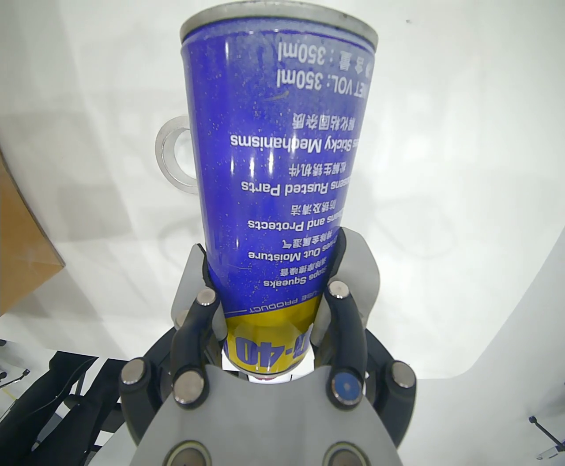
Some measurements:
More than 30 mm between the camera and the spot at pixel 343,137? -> Yes.
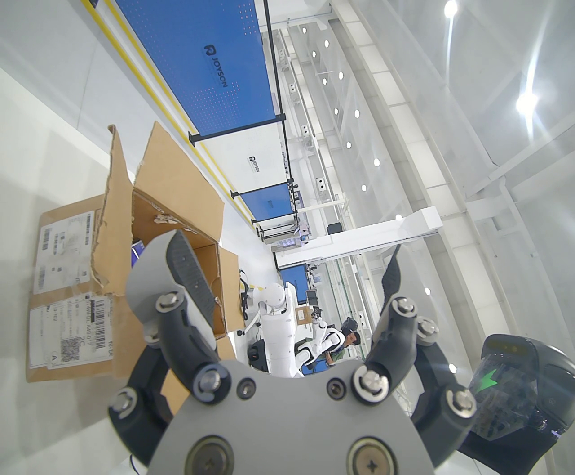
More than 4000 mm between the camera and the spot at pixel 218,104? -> No.
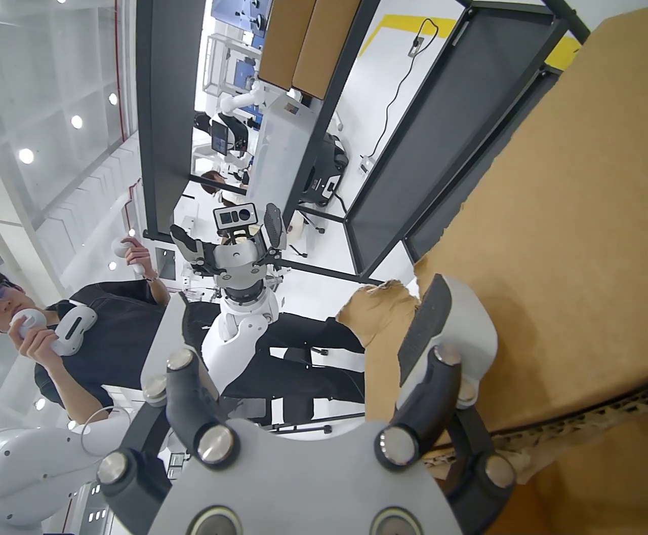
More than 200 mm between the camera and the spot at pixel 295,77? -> Yes.
